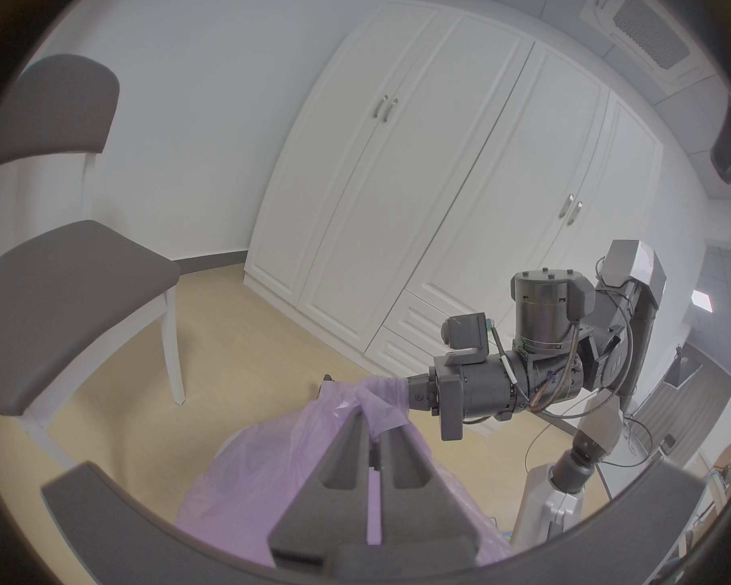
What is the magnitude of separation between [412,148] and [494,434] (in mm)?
1440

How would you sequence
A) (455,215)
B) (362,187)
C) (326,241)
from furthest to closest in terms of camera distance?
(326,241) > (362,187) > (455,215)

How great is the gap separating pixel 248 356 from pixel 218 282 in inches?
21.30

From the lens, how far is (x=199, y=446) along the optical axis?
0.371 metres

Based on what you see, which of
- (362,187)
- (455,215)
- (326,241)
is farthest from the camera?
(326,241)

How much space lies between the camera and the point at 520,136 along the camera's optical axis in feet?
1.744

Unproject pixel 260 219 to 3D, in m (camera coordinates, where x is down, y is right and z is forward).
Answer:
(-0.366, -0.522, 0.947)

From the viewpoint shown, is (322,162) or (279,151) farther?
(279,151)

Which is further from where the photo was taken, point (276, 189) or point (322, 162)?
point (276, 189)

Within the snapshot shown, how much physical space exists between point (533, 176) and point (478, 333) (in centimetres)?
77.8

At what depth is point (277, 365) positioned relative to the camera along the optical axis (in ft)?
2.475

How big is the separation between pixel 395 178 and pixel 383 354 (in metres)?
0.728

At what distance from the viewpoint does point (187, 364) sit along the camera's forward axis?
0.549 m

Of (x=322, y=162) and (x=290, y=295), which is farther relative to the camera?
(x=290, y=295)

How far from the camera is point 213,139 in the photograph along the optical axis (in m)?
0.660

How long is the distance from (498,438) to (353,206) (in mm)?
1390

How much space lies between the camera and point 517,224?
2.039ft

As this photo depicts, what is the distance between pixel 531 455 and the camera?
2.685 ft

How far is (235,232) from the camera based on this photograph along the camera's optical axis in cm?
110.0

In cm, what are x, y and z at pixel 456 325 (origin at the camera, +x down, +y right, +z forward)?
(2.9, 8.1, 17.6)

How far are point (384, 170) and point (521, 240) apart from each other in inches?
22.32

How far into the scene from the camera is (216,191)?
2.751ft

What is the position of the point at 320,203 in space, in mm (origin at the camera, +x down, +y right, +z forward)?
(-377, -191, 835)
